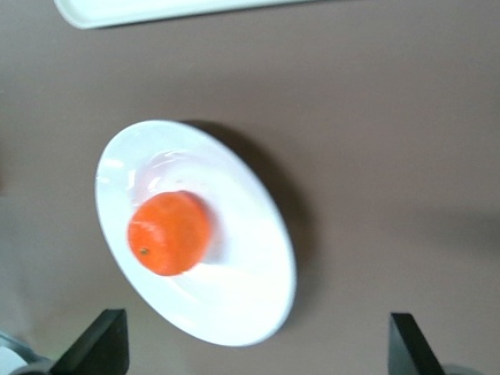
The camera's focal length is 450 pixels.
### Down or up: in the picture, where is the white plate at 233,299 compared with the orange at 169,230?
Down.

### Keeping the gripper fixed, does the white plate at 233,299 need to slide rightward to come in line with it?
Yes.

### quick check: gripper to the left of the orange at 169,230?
No.

